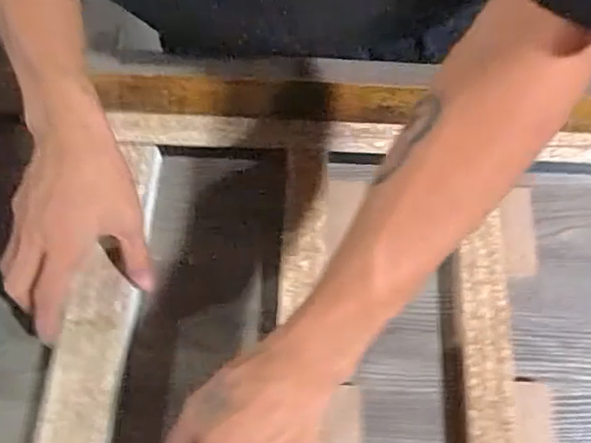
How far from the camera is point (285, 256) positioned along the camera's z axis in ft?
1.555

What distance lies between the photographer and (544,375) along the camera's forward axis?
0.447m

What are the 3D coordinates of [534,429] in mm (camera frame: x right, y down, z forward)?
(186, 162, 421)

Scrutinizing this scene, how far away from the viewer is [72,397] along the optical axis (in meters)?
0.423

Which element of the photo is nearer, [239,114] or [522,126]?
[522,126]

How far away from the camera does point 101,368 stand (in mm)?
432

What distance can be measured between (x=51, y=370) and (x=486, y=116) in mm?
356

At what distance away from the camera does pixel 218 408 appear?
33.2cm

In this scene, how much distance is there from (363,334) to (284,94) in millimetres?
301

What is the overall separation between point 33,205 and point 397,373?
29.9cm

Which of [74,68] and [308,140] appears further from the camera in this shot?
[308,140]

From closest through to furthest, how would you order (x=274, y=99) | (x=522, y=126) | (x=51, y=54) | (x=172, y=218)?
(x=522, y=126) → (x=51, y=54) → (x=172, y=218) → (x=274, y=99)

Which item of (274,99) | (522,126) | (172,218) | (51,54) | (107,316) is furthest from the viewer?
(274,99)

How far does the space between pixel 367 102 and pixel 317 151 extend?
7.2 centimetres

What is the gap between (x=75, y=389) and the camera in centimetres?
42.5

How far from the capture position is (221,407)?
0.331m

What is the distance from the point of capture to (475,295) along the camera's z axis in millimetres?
464

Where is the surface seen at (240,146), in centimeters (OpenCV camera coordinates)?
(-4.9, -6.6, 53.9)

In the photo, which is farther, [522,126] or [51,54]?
[51,54]

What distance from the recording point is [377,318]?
0.335 m

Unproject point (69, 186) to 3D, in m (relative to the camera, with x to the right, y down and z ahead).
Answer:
(-0.157, -0.022, 0.411)

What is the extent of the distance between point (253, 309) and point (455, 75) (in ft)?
0.800

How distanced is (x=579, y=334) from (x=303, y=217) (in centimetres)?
25.4
